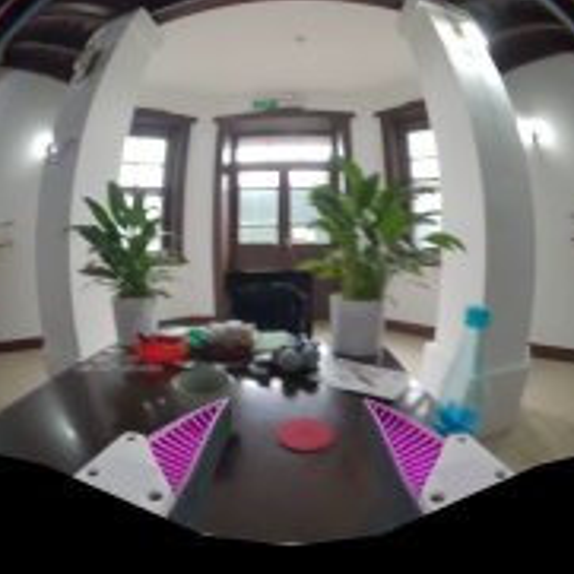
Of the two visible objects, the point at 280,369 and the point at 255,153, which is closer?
the point at 280,369

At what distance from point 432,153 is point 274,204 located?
224.1cm

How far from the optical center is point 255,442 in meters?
0.233

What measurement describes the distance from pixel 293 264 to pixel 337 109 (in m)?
2.297

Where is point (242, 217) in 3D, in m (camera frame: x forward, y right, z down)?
(3.853, -0.638, -1.000)

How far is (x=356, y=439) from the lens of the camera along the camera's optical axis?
23.3 centimetres

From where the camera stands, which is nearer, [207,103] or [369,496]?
[369,496]

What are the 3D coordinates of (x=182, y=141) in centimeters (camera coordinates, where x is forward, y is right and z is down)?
(321.0, -143.6, -199.6)

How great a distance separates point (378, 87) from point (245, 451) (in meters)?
3.889

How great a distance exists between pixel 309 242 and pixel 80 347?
126.57 inches

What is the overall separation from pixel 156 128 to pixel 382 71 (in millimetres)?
2955

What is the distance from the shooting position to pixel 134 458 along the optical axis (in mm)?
71

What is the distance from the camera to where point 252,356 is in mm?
470

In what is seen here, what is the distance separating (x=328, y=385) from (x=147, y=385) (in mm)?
253

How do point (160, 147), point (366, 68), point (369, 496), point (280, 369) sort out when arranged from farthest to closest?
1. point (160, 147)
2. point (366, 68)
3. point (280, 369)
4. point (369, 496)

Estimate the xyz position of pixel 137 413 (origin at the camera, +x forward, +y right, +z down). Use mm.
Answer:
(264, -175, 146)

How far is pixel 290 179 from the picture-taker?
367.4cm

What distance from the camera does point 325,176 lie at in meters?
3.557

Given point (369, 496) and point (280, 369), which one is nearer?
point (369, 496)

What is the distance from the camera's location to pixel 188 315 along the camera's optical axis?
3.701 m

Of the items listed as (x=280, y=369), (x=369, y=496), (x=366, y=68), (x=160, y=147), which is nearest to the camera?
(x=369, y=496)

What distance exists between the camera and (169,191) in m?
3.394

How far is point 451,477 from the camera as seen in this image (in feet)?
0.193
